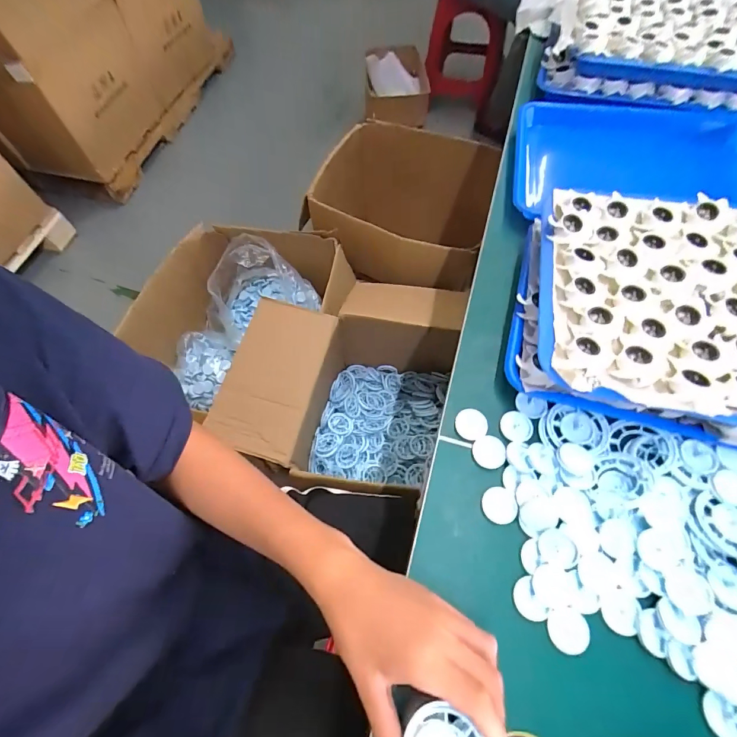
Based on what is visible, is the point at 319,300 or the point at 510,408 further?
the point at 319,300

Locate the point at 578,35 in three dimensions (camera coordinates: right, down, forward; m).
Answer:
(0.300, -0.476, 0.554)

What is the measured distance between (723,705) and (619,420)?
0.219m

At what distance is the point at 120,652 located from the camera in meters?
0.273

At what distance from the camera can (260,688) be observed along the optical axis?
504 millimetres

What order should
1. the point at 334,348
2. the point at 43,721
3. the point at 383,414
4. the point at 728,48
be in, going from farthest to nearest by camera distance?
the point at 334,348
the point at 383,414
the point at 728,48
the point at 43,721

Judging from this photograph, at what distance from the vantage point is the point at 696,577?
32.2 centimetres

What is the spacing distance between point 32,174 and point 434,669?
6.767ft

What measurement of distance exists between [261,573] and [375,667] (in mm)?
213

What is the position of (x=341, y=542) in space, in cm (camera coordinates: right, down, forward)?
(-2.4, 15.1, 33.2)

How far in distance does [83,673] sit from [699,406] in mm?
492

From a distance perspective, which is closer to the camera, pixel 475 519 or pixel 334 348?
pixel 475 519

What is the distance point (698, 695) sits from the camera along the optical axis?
0.980 feet

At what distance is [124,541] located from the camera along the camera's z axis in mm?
295

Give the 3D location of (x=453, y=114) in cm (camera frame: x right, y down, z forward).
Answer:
(34.9, -105.3, 159.4)

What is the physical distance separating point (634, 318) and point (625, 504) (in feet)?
0.557

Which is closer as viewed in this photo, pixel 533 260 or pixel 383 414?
pixel 533 260

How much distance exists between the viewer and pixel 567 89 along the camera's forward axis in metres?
0.606

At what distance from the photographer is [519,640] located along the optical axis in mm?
321

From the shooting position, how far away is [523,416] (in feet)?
1.304

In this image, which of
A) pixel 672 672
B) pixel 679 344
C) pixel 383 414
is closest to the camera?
pixel 672 672

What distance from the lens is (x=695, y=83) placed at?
1.804 feet

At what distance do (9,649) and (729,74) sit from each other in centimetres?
94.3
